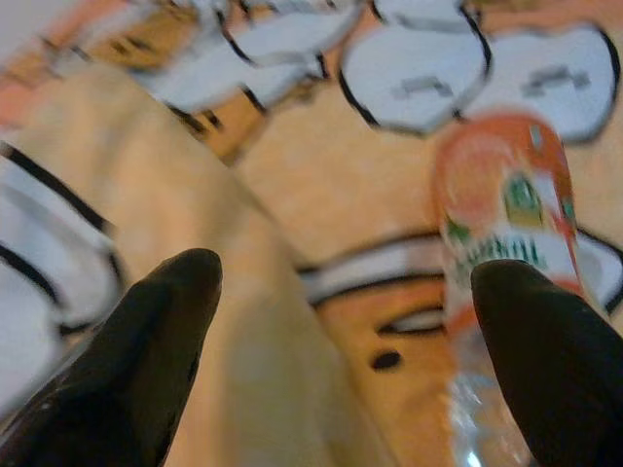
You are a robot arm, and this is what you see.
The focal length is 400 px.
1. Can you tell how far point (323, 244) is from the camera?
21.8 cm
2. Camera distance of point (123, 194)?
18.6 cm
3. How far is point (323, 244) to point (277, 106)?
14.5 cm
